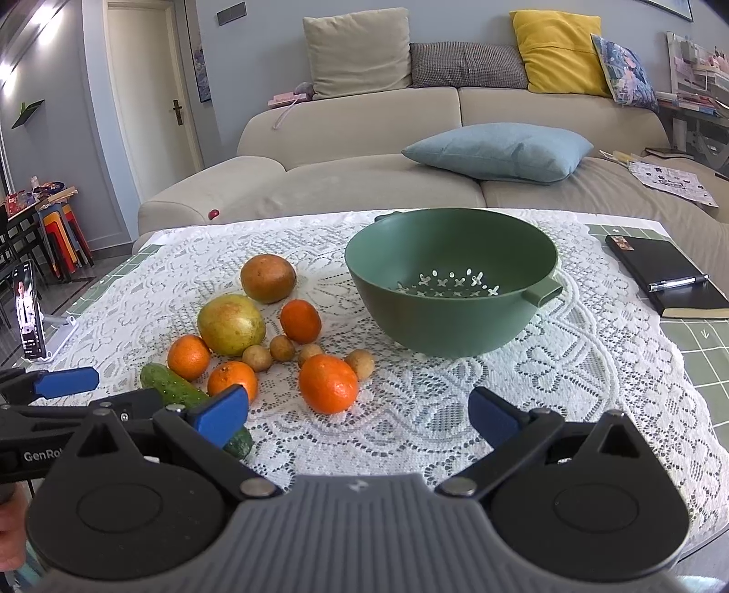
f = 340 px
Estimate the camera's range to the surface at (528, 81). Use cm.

102.7

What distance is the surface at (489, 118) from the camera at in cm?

110.4

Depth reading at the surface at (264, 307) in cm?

40.9

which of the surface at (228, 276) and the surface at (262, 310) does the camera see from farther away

surface at (228, 276)

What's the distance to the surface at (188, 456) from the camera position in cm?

6.4

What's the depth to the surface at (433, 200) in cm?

69.1

